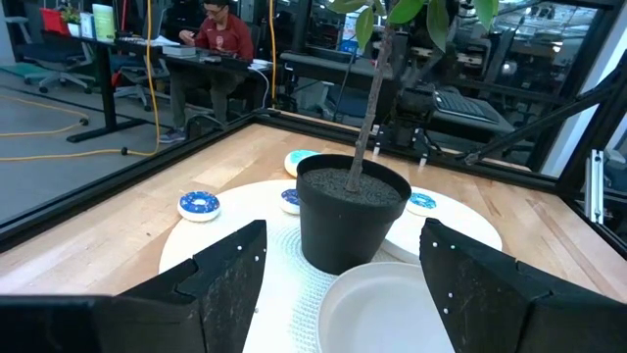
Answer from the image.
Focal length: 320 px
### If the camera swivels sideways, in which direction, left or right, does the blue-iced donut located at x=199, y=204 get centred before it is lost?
Left

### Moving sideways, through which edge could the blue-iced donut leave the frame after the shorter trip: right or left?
Left

